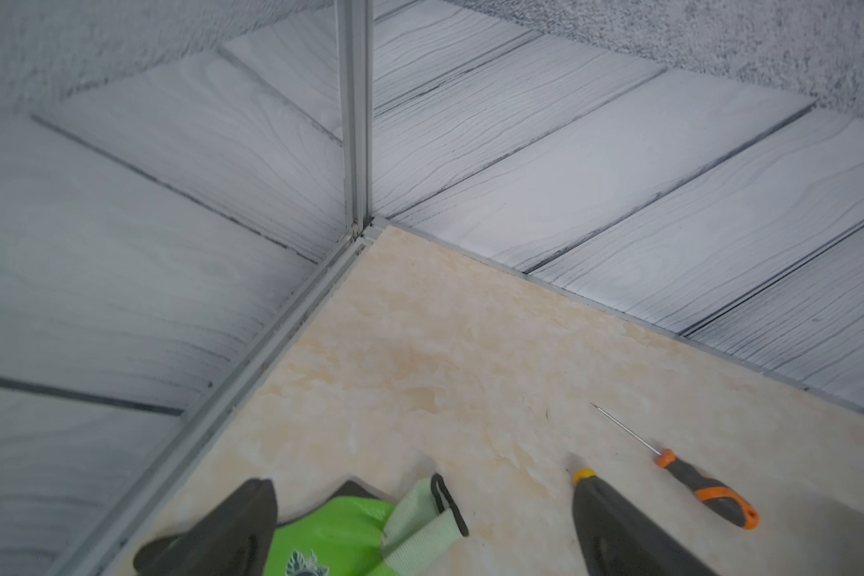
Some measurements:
Q1. Looking at this frame, how far are the fingertips from the green glove at pixel x=331, y=523 in inches? Round it.
A1. Close to 8 inches.

